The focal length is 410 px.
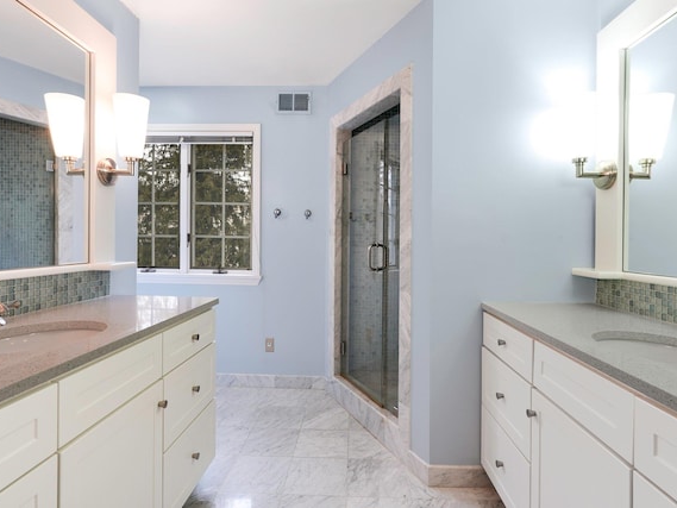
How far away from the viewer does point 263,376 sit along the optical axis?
126 inches

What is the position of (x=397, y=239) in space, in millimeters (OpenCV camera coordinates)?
(354, -85, 2443)

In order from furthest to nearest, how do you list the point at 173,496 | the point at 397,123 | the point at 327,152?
the point at 327,152, the point at 397,123, the point at 173,496

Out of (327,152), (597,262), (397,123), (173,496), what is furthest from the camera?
(327,152)

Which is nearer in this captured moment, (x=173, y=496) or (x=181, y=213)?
(x=173, y=496)

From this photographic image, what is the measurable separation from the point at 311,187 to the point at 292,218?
28 centimetres

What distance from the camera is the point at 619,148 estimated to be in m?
1.73

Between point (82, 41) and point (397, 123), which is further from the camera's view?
point (397, 123)

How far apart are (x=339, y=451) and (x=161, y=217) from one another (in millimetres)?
2194

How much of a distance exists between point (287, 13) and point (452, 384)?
2.04 meters

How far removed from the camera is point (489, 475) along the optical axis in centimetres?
179

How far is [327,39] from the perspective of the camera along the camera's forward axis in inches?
95.2

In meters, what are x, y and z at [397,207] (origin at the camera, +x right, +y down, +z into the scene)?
(0.35, -0.27, 2.42)

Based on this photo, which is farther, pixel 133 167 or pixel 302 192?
pixel 302 192

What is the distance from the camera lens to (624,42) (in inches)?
66.6

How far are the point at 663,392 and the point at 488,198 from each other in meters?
1.20

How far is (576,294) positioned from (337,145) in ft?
5.87

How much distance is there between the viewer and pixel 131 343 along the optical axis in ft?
4.03

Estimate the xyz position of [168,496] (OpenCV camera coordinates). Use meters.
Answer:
(-0.60, 0.86, 1.47)

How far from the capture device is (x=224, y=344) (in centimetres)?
321

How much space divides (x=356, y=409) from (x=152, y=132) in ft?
8.25

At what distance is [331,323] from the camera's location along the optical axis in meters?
3.00

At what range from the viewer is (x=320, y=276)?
3143 mm
